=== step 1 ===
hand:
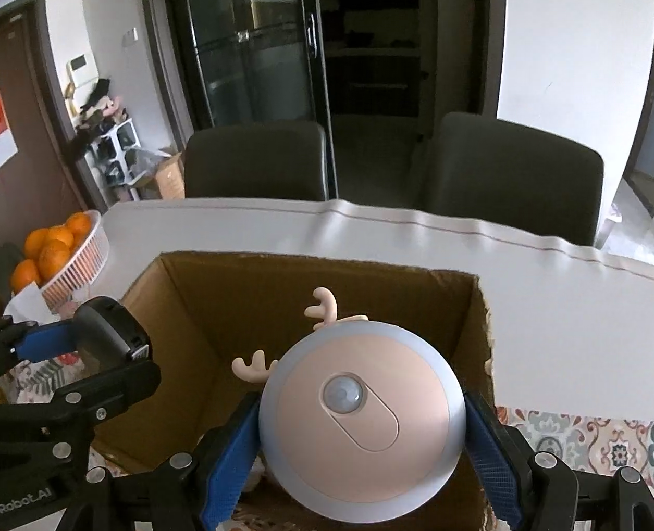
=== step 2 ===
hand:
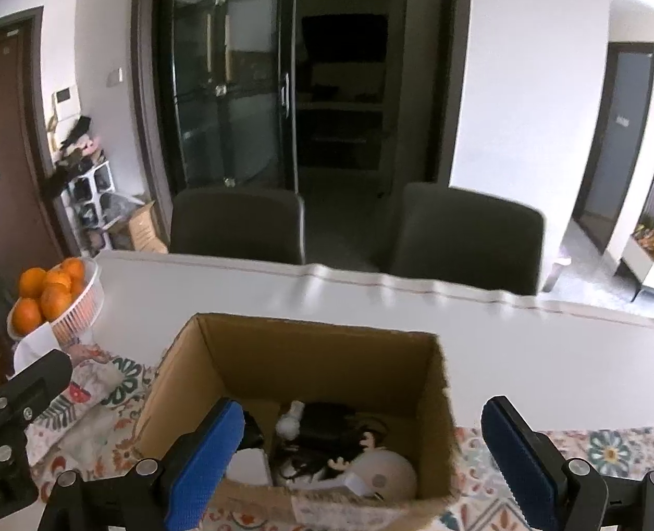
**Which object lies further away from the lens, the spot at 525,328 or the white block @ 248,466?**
the spot at 525,328

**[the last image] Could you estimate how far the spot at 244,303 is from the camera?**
approximately 21.6 inches

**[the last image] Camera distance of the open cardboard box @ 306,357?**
approximately 11.9 inches

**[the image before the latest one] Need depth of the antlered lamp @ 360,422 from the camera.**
approximately 3.3 inches

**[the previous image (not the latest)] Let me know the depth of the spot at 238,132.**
approximately 23.9 inches

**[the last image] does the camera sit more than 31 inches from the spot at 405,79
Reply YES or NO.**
YES

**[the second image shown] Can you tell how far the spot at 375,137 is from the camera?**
approximately 117.1 inches

